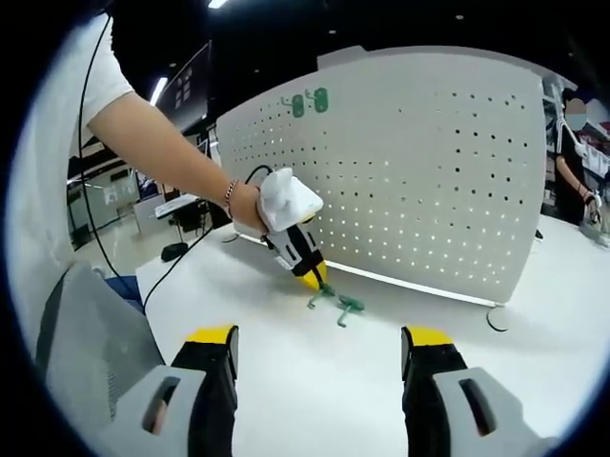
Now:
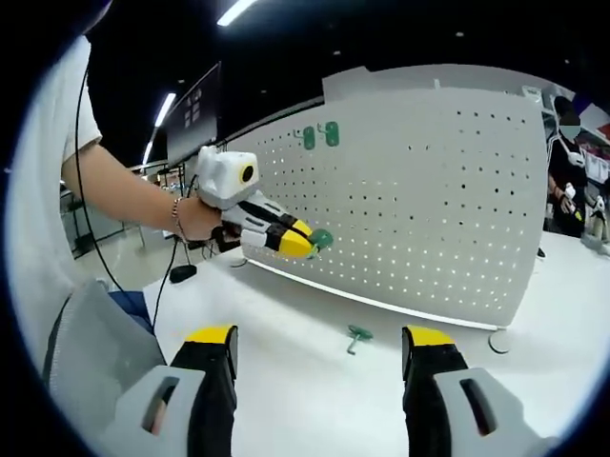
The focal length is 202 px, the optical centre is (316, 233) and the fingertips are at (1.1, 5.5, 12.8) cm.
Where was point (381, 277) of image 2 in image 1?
[373, 246]
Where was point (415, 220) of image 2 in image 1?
[407, 186]
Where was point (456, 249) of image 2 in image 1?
[451, 217]
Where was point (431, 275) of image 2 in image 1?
[425, 244]
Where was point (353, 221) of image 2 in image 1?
[343, 188]
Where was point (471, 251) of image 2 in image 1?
[467, 220]
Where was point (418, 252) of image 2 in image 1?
[412, 219]
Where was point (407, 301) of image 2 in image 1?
[400, 272]
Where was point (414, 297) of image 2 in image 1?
[407, 267]
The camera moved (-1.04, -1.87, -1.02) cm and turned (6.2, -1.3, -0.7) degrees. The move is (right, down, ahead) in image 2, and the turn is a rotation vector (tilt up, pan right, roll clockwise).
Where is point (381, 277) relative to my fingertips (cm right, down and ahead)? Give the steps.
Same point in image 1: (373, 246)
Lens distortion: small
With the camera's turn undone = (373, 246) rotated by (-6.2, 1.3, 0.7) degrees = (378, 269)
Shift in y = 269 − 277 = -8 px, too small to triangulate
Estimated depth ≈ 33.9 cm
Right of the camera ≈ 11.6 cm
Down from the camera ≈ 7.8 cm
Offset = (right, down, depth) − fingertips = (11.6, 7.8, 33.9) − (1.1, 5.5, 12.8) = (10.5, 2.3, 21.1) cm
Between the fingers? no
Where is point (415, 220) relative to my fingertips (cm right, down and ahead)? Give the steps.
Same point in image 1: (407, 186)
Lens distortion: too large to triangulate
Estimated depth ≈ 27.5 cm
Right of the camera ≈ 14.7 cm
Down from the camera ≈ -2.0 cm
Offset = (right, down, depth) − fingertips = (14.7, -2.0, 27.5) − (1.1, 5.5, 12.8) = (13.6, -7.5, 14.7) cm
Between the fingers? no
